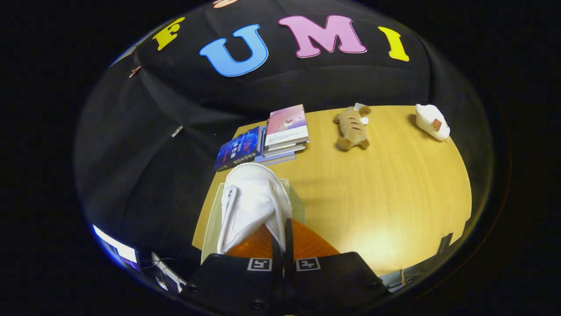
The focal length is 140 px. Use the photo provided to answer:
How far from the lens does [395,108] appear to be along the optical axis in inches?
19.96

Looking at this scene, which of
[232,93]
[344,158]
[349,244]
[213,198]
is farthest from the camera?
[232,93]

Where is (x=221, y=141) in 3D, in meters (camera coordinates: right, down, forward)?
(-0.482, -0.188, 1.010)

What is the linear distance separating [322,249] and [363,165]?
0.409m

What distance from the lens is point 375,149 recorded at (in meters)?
0.432

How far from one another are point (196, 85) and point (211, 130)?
0.402 m

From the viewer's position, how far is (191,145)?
86.9cm

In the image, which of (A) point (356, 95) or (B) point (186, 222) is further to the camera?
(B) point (186, 222)

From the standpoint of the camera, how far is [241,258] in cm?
6.5

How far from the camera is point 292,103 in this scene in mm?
707

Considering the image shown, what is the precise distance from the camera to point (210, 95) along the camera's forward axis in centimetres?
67.3

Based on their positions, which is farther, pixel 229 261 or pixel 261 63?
pixel 261 63

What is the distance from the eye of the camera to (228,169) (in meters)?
0.612

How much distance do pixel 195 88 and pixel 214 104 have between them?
0.176 m

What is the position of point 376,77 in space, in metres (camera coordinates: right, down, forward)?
(0.458, -0.493, 0.483)

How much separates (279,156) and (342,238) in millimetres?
365

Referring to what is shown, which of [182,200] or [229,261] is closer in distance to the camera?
[229,261]

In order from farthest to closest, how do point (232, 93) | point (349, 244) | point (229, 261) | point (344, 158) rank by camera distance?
1. point (232, 93)
2. point (344, 158)
3. point (349, 244)
4. point (229, 261)

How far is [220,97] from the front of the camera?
69.0cm

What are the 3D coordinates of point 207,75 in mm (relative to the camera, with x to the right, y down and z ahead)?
(-413, -541, 549)

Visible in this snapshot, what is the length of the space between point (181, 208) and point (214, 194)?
411mm

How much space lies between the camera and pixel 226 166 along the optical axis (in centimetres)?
59.8

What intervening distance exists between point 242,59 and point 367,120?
651 millimetres
